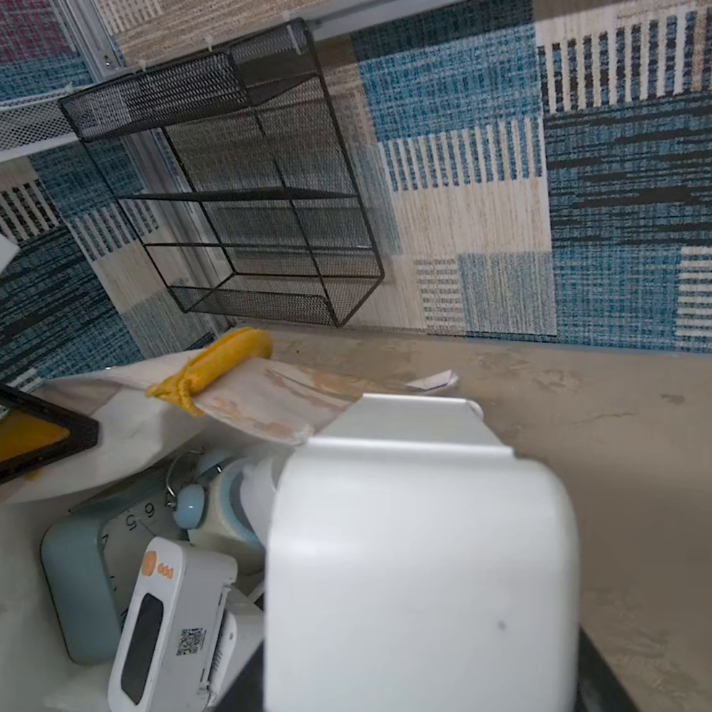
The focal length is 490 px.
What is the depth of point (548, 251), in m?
0.610
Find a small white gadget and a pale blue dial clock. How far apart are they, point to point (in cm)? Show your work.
Small white gadget: at (173, 631), depth: about 29.7 cm
Pale blue dial clock: at (82, 578), depth: about 32.7 cm
Gap in the image plane: about 7.9 cm
Depth gap = 32.7 - 29.7 = 3.0 cm
Distance = sqrt(gap in the image plane^2 + depth gap^2) = sqrt(7.9^2 + 3.0^2) = 8.5 cm
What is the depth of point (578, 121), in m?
0.519
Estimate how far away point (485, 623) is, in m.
0.068
